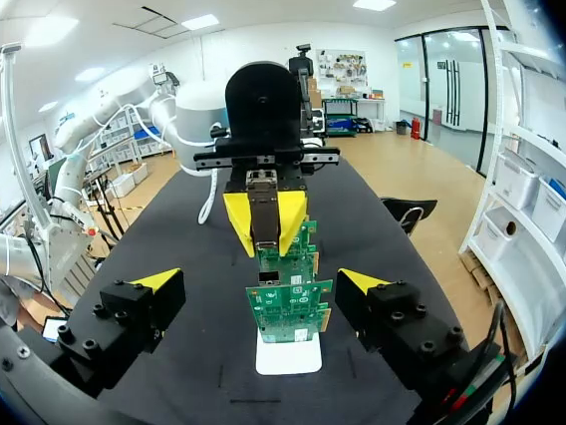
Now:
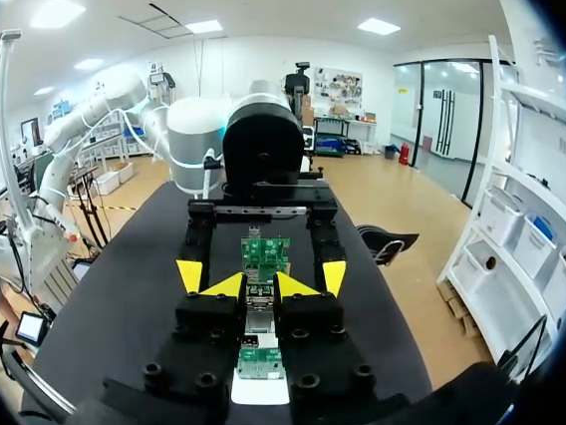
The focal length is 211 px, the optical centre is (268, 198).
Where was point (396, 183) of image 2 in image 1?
[410, 157]
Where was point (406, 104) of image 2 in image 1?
[411, 78]
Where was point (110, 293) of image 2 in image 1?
[129, 275]
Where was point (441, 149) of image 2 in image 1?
[452, 120]
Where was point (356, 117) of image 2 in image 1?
[363, 95]
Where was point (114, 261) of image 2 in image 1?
[132, 245]
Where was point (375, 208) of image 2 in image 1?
[391, 182]
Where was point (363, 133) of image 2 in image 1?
[372, 110]
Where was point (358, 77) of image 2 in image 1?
[361, 55]
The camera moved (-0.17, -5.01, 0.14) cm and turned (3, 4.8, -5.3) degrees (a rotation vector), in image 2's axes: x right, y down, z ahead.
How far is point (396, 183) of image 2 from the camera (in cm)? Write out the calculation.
Match in image 1: (410, 157)
Lens distortion: too large to triangulate
Depth ≈ 282.1 cm
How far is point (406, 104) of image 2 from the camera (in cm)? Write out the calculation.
Match in image 1: (411, 78)
Lens distortion: too large to triangulate
Depth ≈ 359.8 cm
